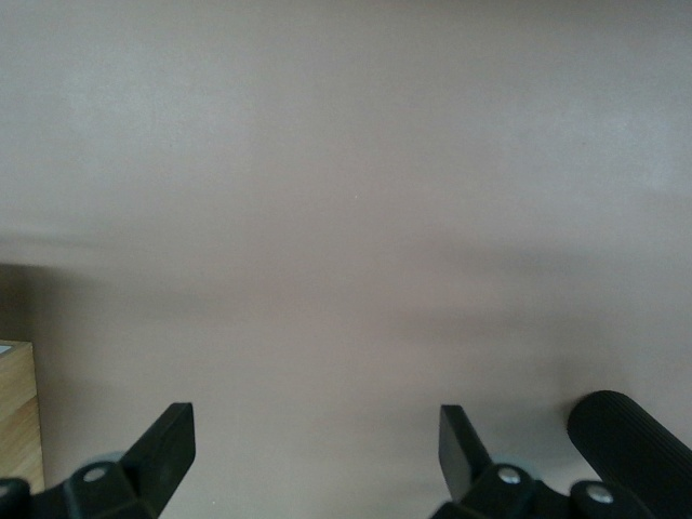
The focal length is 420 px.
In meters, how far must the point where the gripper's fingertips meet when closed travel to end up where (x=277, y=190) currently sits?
0.359

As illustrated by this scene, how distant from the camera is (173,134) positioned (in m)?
0.472

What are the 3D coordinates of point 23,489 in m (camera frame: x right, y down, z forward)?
(-0.090, 0.063, 0.116)

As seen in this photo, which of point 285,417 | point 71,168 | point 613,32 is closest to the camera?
point 613,32

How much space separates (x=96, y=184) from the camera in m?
0.485

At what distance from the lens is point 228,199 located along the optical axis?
1.601ft

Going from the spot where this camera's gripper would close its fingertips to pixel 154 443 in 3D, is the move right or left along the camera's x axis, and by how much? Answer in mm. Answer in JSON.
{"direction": "left", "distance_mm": 46}

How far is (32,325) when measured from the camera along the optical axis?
20.73 inches

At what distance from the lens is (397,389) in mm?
542

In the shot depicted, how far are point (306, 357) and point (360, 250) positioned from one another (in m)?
0.155

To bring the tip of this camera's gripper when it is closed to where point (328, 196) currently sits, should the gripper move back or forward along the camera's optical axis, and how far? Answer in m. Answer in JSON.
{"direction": "forward", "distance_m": 0.322}

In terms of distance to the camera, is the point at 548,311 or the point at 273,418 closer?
the point at 548,311

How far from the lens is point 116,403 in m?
0.550

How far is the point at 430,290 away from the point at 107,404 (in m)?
0.450

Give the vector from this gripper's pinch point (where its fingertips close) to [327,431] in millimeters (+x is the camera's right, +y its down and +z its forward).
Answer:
(-18, 168, 393)

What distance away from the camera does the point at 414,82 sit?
0.458m

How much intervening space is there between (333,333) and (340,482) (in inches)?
8.74

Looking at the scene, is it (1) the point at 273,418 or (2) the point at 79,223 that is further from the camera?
(1) the point at 273,418

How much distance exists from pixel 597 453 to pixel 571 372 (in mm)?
96

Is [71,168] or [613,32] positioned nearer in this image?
[613,32]

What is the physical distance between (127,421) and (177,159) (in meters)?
0.355

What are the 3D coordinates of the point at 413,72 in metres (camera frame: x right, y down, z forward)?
(0.071, -0.206, 0.455)

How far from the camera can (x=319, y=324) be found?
52.2cm

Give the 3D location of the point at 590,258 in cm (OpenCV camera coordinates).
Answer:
(29.2, -0.3, 50.1)

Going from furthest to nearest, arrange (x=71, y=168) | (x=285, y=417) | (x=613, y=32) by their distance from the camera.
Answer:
1. (x=285, y=417)
2. (x=71, y=168)
3. (x=613, y=32)

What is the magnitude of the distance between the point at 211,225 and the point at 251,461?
32.5 centimetres

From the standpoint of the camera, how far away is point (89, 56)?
1.489 feet
